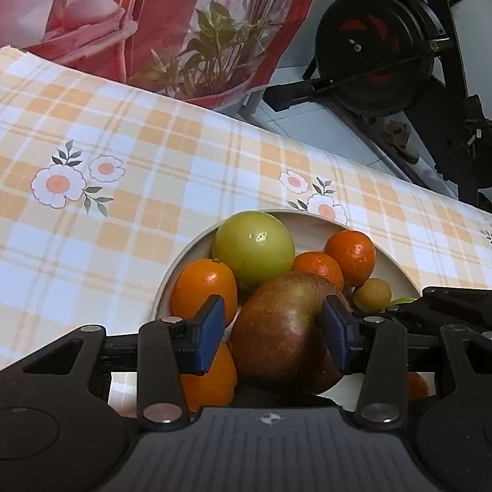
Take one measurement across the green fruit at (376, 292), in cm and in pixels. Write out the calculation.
Physical size ≈ 2.7 cm
Edge pixels: (359, 309), (387, 282)
Size in the image = √((387 − 359)² + (309 − 282)²) = 39 px
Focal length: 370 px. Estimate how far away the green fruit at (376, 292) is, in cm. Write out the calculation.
Distance = focal length × physical size ÷ size in the image = 370 × 2.7 ÷ 39 = 25.6 cm
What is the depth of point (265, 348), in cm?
14.9
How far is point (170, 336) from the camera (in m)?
0.094
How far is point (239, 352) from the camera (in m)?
0.158
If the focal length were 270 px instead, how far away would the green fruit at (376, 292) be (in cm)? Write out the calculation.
Distance = focal length × physical size ÷ size in the image = 270 × 2.7 ÷ 39 = 18.7 cm
